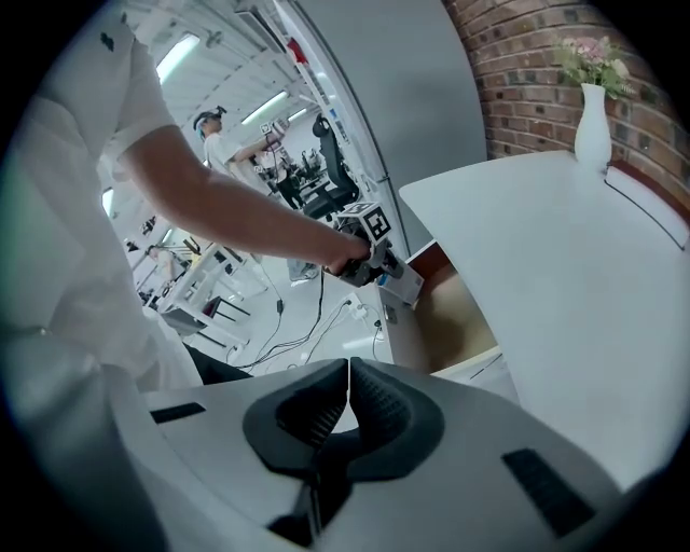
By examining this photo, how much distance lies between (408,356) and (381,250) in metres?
0.24

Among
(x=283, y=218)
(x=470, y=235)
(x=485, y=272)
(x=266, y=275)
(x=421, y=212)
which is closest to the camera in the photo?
(x=485, y=272)

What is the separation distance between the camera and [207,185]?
164 millimetres

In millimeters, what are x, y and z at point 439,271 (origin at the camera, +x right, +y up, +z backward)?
(269, 14, -435)

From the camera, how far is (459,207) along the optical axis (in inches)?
9.05

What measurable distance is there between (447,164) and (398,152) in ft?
0.79

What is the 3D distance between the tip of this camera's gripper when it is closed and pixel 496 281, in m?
0.17

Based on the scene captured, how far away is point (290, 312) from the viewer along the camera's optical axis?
1505 mm

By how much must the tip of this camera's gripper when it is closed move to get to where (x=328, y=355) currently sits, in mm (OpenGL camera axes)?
(-117, -485, -930)

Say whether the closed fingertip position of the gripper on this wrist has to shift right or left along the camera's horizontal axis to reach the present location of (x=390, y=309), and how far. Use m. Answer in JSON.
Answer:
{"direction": "right", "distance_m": 0.118}

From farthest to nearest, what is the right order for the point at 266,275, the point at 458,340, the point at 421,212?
the point at 266,275 → the point at 458,340 → the point at 421,212

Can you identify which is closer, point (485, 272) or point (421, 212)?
point (485, 272)

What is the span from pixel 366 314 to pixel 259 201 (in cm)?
100.9

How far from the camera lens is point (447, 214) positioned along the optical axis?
23.3cm

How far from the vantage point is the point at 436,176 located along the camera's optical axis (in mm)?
310

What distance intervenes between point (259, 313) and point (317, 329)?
95.3cm

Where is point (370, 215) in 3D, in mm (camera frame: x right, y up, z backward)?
(42, 109, -279)

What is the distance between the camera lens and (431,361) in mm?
342

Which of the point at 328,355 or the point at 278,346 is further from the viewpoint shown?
the point at 278,346

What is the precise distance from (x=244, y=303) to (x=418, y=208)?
96.62 inches

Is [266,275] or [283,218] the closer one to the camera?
[283,218]

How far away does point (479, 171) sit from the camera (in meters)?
0.26

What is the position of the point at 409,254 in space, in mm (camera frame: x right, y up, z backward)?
(364, 122, -910)

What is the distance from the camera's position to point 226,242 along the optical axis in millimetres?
212

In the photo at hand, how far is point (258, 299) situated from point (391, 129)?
215.4 centimetres

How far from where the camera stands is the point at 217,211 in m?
0.18

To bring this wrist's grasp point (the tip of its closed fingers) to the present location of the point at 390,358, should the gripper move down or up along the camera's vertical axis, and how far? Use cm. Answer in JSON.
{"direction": "down", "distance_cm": 11.1}
